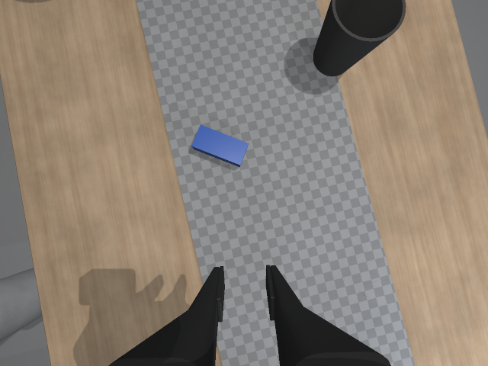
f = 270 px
Shift the hand to face the cup at pixel (359, 21): how much over and up or down in cm?
Translate 13.6 cm right and 14.6 cm up.
What left/right and up/down correction puts the block at pixel (219, 146) dead ahead of the jaws in cm?
Shift 2.6 cm left and 1.2 cm up.
How far do I shift left or right to line up with point (478, 331) in cm?
Close to 29.6 cm right.
The distance from the gripper fingertips to point (379, 230) is what in cm?
I estimate 27.8 cm.
Please estimate how far the cup at pixel (359, 21) lies ahead of the gripper tips along its pointing axis. Answer in cm.
About 25.5 cm.
Lateral offset direction of point (356, 197) relative to the TCP: left or right?
Right, no doubt.
